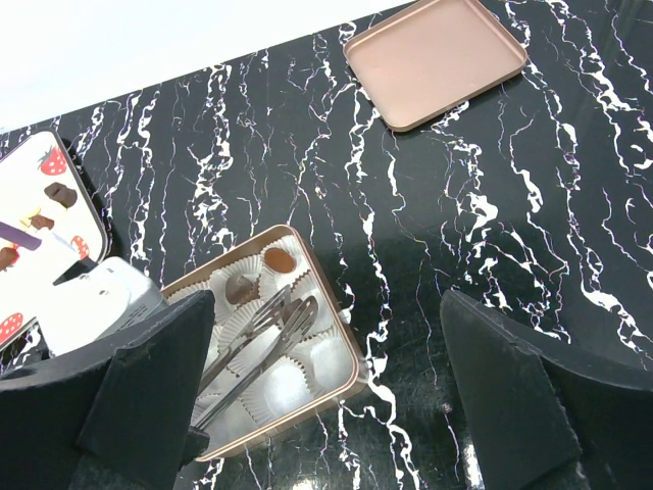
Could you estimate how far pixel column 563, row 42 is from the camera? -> 480 millimetres
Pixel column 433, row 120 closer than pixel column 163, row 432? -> no
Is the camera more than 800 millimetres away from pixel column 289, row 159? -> no
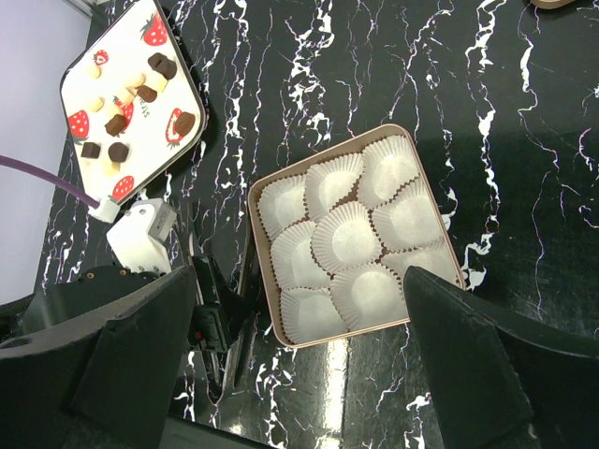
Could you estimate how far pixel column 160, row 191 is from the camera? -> 553 millimetres
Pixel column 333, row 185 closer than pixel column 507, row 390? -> no
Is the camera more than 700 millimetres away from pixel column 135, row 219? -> no
